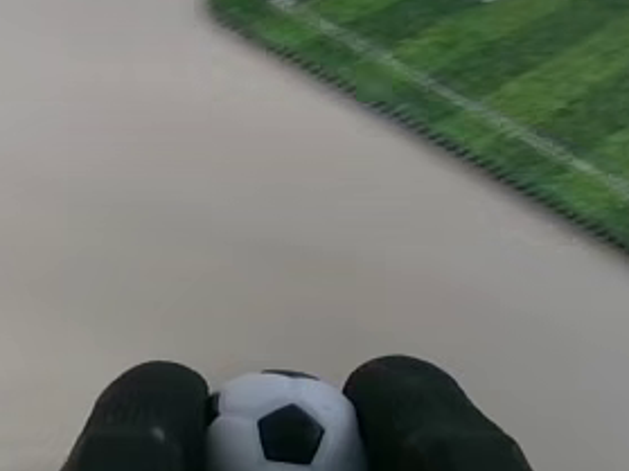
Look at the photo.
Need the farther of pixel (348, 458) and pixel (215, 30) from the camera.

pixel (215, 30)

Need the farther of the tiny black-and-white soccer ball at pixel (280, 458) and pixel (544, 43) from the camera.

pixel (544, 43)

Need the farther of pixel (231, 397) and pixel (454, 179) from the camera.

pixel (454, 179)

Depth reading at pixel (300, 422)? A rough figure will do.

9cm

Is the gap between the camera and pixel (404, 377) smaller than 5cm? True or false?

false

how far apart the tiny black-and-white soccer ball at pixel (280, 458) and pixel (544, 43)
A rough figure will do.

16cm

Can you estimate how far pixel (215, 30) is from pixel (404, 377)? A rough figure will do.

14cm

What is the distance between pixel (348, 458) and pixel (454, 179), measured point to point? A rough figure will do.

10cm

